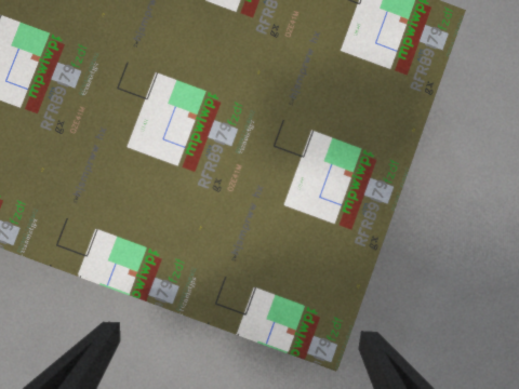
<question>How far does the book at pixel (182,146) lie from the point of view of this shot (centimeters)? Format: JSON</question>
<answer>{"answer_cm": 12.4}</answer>
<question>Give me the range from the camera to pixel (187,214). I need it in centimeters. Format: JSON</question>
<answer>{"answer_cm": 12.4}</answer>
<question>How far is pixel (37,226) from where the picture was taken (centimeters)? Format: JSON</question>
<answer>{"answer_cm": 12.2}</answer>
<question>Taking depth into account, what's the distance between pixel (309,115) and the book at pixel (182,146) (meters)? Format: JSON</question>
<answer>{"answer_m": 0.047}</answer>
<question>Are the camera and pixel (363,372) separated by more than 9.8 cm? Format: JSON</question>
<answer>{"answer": true}</answer>
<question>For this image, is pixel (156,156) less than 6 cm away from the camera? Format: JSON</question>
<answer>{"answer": false}</answer>
